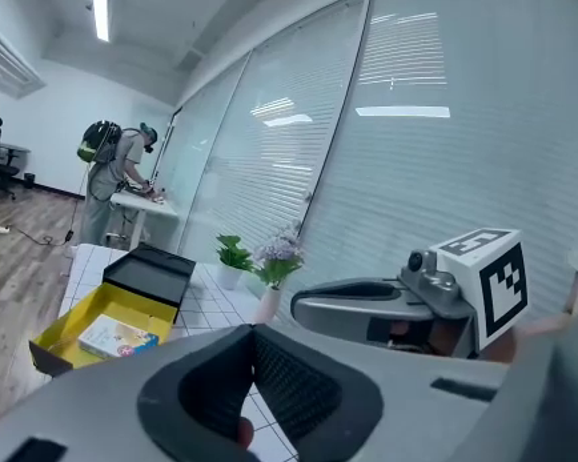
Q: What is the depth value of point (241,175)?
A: 1.083 m
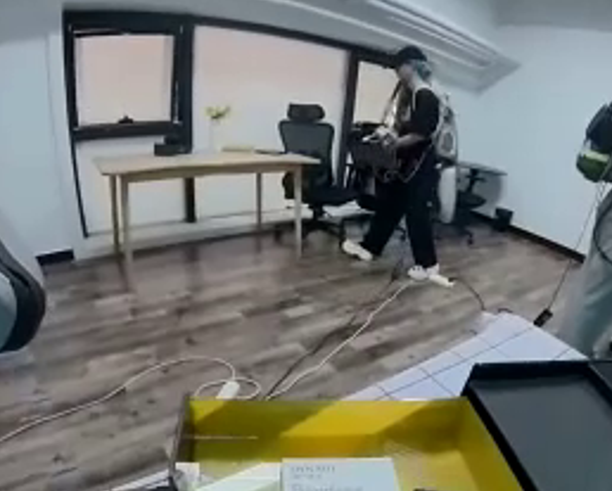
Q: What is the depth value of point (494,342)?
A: 0.473 m
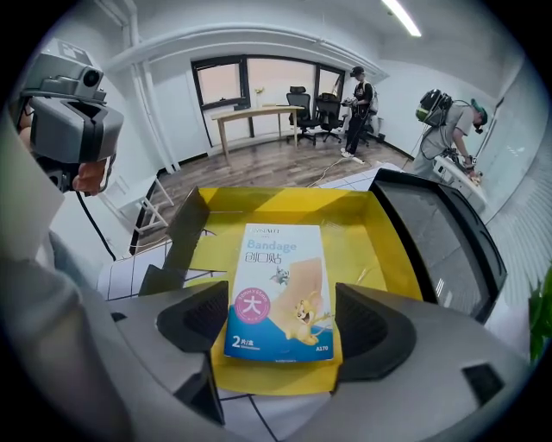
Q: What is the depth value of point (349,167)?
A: 1.871 m
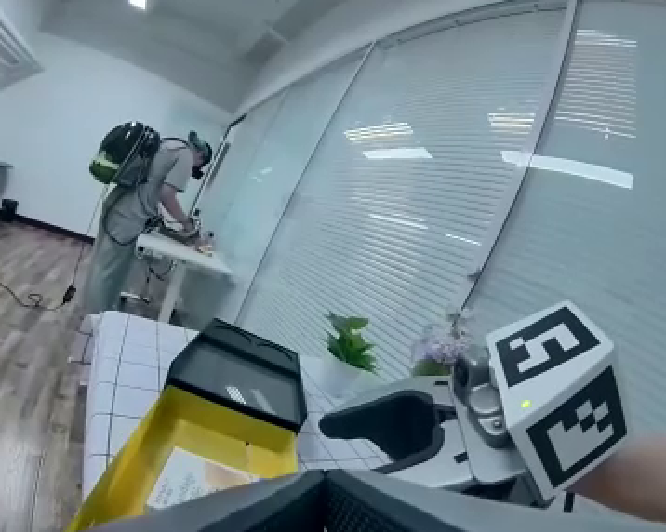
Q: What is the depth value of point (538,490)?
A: 0.097 m
